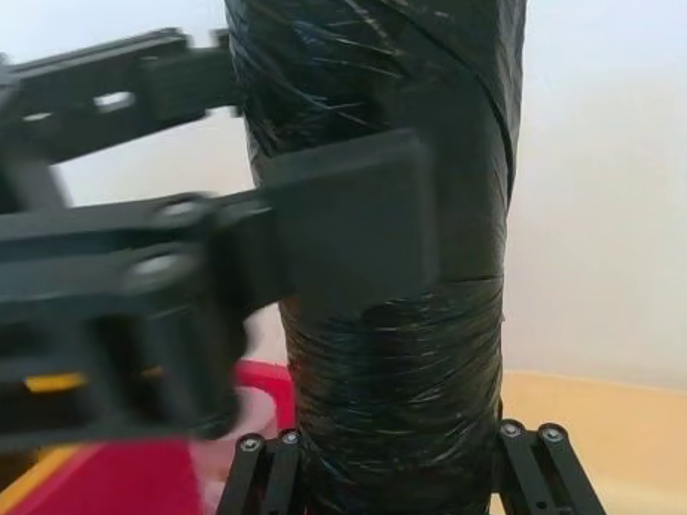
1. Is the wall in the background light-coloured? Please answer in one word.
Yes
2. Looking at this photo, what's the depth of the point at (669, 112), in inches?
13.5
3. The spot at (402, 366) — depth, in inches?
4.2
4. From this vantage point, how far off is the point at (23, 429), in inches?
2.5
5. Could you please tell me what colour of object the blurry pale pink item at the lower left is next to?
A red object
6. I'm trying to tell which is farther from the camera, the point at (182, 145) or the point at (598, 482).
point at (182, 145)
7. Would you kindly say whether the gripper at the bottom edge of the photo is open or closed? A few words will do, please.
Open, with fingers apart
